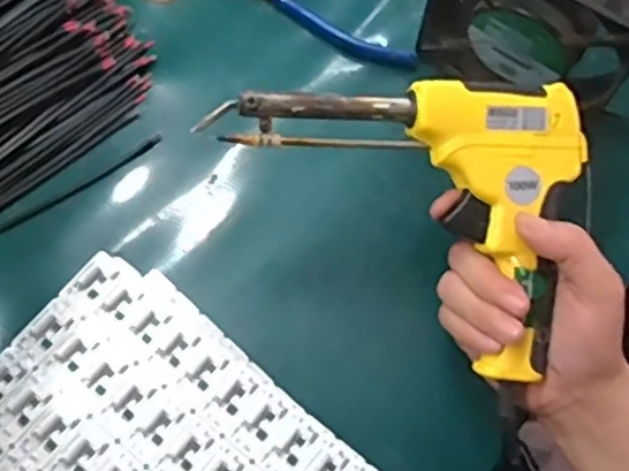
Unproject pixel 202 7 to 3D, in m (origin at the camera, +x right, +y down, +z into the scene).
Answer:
(-0.077, -0.156, 0.508)

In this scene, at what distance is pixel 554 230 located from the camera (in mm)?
362

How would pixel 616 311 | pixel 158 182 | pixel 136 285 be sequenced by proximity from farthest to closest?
1. pixel 158 182
2. pixel 136 285
3. pixel 616 311

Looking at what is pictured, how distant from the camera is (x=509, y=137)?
373mm

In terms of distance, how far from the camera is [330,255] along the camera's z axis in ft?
1.492

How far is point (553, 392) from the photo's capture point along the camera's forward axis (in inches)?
15.37

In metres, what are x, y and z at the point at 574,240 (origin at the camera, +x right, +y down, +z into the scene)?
(0.124, 0.002, 0.363)

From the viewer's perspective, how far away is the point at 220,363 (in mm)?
396

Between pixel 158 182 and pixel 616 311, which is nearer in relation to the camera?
pixel 616 311

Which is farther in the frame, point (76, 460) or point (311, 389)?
point (311, 389)

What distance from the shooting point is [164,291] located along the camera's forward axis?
42.1 cm

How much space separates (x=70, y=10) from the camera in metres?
0.476

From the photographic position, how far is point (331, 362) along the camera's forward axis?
1.407 ft

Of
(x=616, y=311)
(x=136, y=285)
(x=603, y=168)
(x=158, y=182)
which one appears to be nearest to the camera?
(x=616, y=311)

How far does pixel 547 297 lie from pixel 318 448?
0.137 metres

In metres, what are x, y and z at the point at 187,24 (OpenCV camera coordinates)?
(-0.086, -0.142, 0.500)

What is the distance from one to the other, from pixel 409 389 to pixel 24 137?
0.277m

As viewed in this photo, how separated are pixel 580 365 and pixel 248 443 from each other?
169mm

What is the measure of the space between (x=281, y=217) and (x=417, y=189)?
8.5 cm

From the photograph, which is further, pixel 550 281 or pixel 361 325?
pixel 361 325

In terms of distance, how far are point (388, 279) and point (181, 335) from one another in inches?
5.06

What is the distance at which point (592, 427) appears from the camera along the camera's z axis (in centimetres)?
39.1

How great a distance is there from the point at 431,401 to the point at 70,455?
0.637 feet
